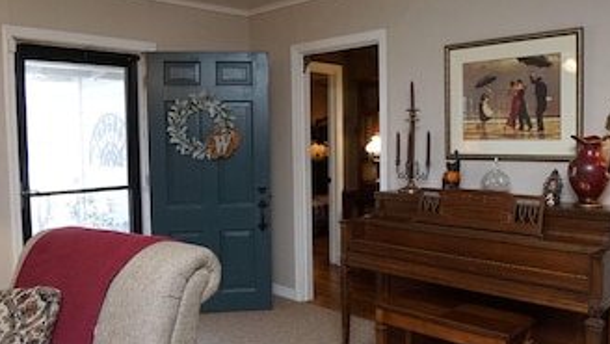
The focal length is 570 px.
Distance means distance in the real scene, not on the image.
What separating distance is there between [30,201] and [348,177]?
3.64 m

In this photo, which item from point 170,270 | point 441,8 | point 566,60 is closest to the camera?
point 170,270

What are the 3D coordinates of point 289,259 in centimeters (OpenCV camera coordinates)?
(-12, 73, 474)

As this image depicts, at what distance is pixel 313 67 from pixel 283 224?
182 cm

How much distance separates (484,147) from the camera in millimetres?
3351

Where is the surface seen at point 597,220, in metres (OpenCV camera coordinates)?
(1.37, 0.23, 2.56)

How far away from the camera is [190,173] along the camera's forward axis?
4416 mm

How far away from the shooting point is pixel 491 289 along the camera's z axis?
104 inches

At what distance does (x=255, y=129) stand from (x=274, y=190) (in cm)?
62

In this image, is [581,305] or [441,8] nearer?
[581,305]

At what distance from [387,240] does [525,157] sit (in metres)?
0.92

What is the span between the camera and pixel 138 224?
4.53m

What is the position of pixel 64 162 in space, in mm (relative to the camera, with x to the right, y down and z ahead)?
(-1682, -63, 4174)

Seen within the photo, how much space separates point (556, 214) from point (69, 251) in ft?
7.07

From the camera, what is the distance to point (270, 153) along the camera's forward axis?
15.7ft

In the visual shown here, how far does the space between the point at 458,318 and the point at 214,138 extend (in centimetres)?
242

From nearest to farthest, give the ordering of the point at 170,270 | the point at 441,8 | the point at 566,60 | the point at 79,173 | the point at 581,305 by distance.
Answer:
the point at 170,270, the point at 581,305, the point at 566,60, the point at 441,8, the point at 79,173

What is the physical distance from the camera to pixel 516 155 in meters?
3.21

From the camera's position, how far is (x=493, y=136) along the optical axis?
331cm

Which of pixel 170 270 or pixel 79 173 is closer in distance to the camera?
pixel 170 270

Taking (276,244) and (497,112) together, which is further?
(276,244)

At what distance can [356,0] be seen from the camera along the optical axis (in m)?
4.06

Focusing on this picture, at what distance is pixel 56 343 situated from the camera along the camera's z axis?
78.7 inches
